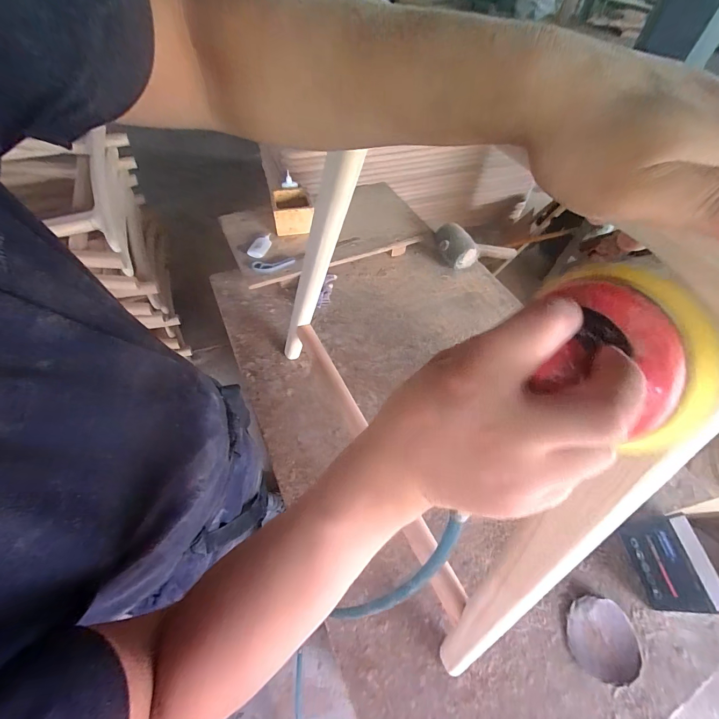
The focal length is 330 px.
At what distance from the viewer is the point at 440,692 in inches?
19.31

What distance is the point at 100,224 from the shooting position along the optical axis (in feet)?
2.911

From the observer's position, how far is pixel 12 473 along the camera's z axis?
183mm

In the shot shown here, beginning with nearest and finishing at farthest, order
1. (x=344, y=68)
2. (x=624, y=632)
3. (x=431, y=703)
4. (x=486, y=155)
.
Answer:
(x=344, y=68) → (x=431, y=703) → (x=624, y=632) → (x=486, y=155)

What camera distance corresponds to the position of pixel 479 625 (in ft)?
1.266

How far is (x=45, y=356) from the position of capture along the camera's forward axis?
0.690 feet

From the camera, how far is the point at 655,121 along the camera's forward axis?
5.67 inches

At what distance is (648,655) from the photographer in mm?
522

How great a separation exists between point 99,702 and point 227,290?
33.35 inches

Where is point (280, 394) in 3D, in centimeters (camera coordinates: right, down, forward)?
(-18.0, 7.9, 75.9)

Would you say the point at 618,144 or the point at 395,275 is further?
the point at 395,275

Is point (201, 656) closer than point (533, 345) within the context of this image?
No

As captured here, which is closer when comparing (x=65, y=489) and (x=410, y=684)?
(x=65, y=489)

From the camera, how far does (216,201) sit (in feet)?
6.797

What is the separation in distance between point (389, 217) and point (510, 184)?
1.209 meters

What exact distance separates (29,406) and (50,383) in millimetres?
19

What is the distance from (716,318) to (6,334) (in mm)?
374

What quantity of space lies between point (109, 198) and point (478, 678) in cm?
154.7

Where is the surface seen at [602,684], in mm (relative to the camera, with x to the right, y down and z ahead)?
(364, 487, 500)

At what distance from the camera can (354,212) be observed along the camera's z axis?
105.9 cm

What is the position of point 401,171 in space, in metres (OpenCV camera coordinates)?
(0.208, -0.925, 1.646)

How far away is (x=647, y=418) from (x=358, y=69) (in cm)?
25.4

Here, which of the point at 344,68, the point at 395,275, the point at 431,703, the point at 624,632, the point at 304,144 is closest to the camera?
the point at 344,68
